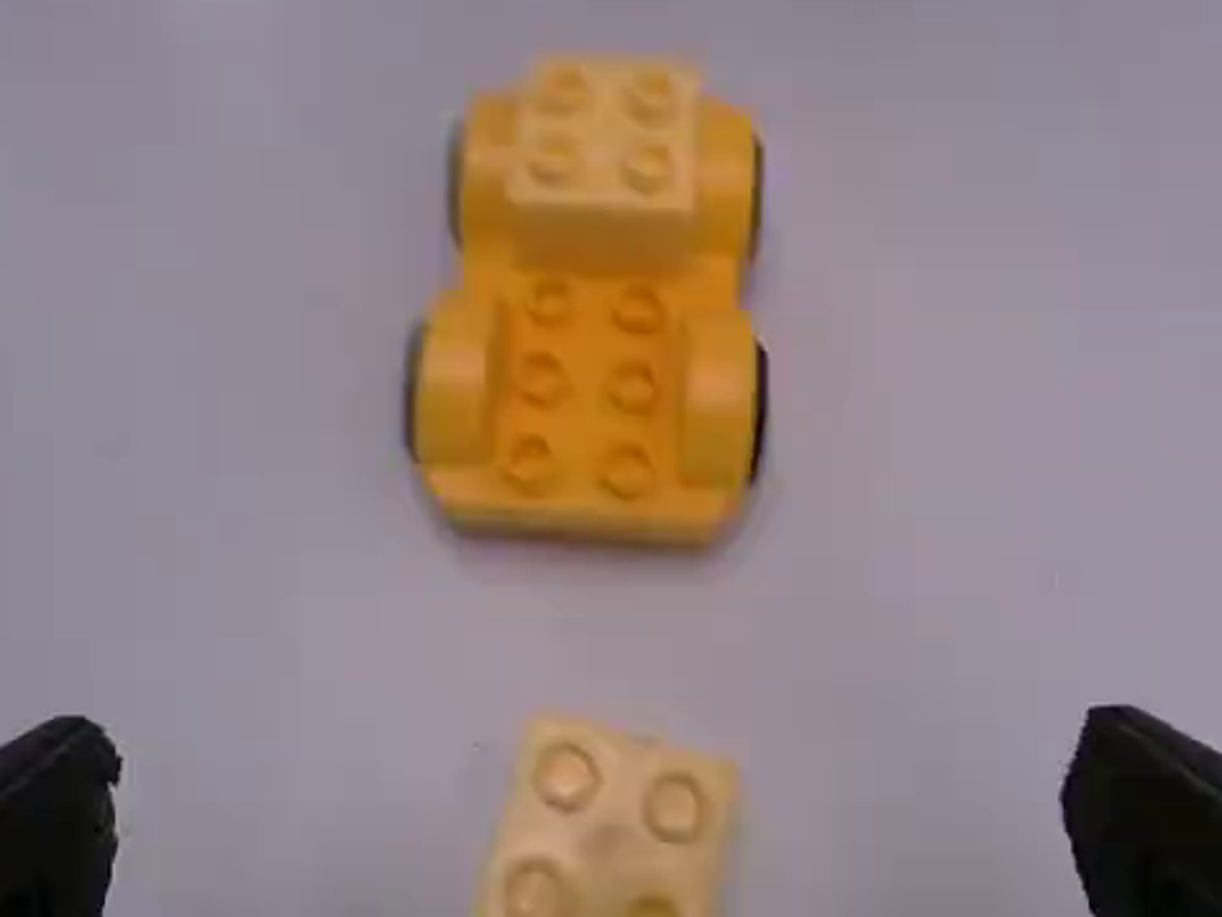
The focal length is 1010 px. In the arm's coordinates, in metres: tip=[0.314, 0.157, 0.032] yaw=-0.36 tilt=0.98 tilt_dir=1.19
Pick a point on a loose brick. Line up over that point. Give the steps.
Loose brick: pixel (600, 867)
Going straight down, the gripper lands at: (586, 842)
Gap right in the image ~ 0.002 m
Gap up in the image ~ -0.003 m
Image right, in the arm's axes = (cos(yaw), sin(yaw)) = (cos(-0.36), sin(-0.36)) = (0.936, -0.352)
Image up, in the arm's axes = (-sin(yaw), cos(yaw)) = (0.352, 0.936)
Move = gap right * image right + gap up * image up = 0.002 * (0.936, -0.352) + (-0.003) * (0.352, 0.936) = (0.001, -0.004) m
New position = tip + move = (0.314, 0.157) + (0.001, -0.004) = (0.315, 0.153) m
Length of the move = sqrt(0.001**2 + (-0.004)**2) = 0.004 m
Lined up already (within 0.02 m)? 0.004 < 0.02, so yes
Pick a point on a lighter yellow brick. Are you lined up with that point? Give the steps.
Lighter yellow brick: pixel (605, 162)
Going straight down, the gripper lands at: (586, 842)
Gap right in the image ~ 0.003 m
Gap up in the image ~ 0.108 m
Image right, in the arm's axes = (cos(yaw), sin(yaw)) = (cos(-0.36), sin(-0.36)) = (0.936, -0.352)
Image up, in the arm's axes = (-sin(yaw), cos(yaw)) = (0.352, 0.936)
Move = gap right * image right + gap up * image up = 0.003 * (0.936, -0.352) + 0.108 * (0.352, 0.936) = (0.041, 0.100) m
New position = tip + move = (0.314, 0.157) + (0.041, 0.100) = (0.355, 0.257) m
Length of the move = sqrt(0.041**2 + 0.100**2) = 0.108 m
Lined up (within 0.02 m)? 0.108 >= 0.02, so no
